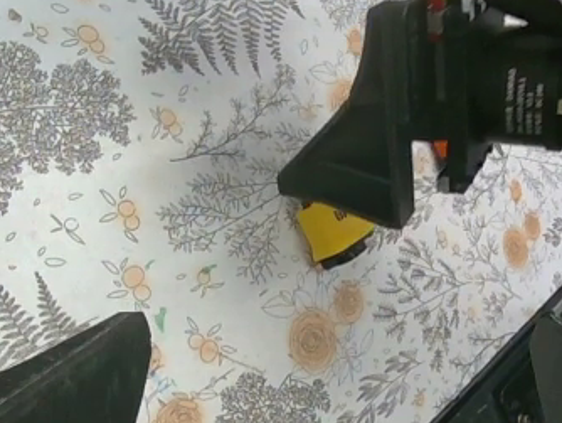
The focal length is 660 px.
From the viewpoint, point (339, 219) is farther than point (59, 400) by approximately 312mm.
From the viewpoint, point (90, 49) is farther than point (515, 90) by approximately 81mm.
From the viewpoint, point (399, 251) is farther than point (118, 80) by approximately 115mm.
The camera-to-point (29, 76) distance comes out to 346mm.
